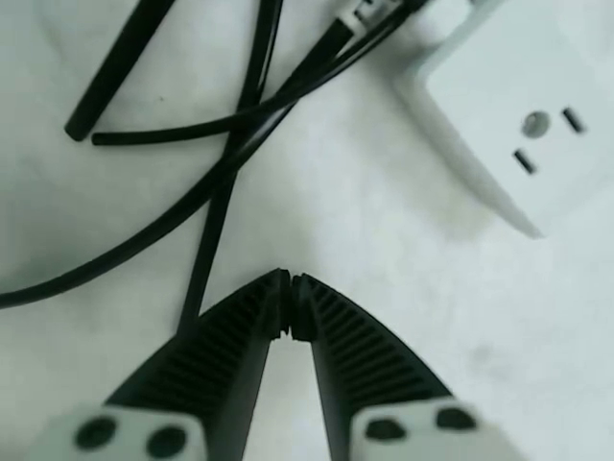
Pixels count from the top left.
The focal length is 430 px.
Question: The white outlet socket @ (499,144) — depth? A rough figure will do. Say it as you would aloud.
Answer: ten centimetres

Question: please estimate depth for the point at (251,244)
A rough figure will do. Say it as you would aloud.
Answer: thirteen centimetres

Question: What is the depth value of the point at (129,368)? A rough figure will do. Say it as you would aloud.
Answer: fourteen centimetres

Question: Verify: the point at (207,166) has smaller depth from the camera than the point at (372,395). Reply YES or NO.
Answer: NO

